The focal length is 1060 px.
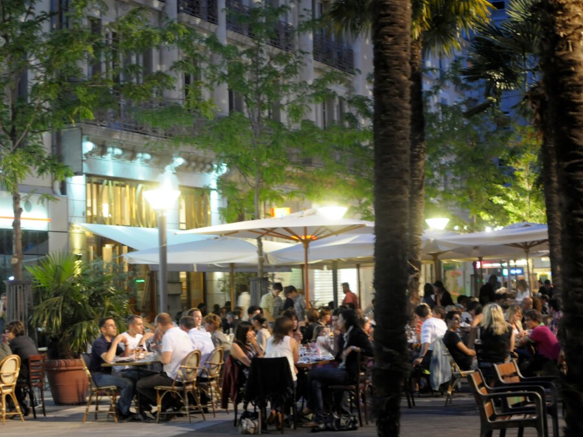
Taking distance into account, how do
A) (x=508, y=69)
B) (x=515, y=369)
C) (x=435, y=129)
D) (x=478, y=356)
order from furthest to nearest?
(x=435, y=129) > (x=508, y=69) > (x=478, y=356) > (x=515, y=369)

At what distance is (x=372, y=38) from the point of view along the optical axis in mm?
10651

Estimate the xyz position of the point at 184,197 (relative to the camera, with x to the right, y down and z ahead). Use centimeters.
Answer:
(-330, -66, 3277)

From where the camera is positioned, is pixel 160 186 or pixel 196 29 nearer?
pixel 160 186

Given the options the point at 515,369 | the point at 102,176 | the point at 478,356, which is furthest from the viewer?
the point at 102,176

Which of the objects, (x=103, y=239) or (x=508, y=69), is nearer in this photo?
(x=508, y=69)

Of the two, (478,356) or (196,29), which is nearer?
(478,356)

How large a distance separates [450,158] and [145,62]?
73.6 feet

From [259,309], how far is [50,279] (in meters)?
3.79

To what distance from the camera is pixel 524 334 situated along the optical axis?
17154 mm

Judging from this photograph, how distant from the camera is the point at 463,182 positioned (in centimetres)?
3830

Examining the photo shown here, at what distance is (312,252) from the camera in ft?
76.3

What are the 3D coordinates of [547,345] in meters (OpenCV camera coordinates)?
(3.33, 1.66, 13.63)

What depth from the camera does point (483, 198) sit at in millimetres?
37053

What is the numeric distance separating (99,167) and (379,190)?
19.8m

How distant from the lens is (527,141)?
125 feet

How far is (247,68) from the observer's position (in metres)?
28.1

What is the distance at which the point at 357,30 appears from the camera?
76.7ft

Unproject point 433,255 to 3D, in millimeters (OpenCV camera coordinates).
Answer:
(3561, 931, 26494)

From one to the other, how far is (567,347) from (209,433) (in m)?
7.13

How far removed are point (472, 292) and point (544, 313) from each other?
96.9 ft

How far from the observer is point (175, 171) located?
32.2 meters

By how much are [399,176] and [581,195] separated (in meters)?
3.39
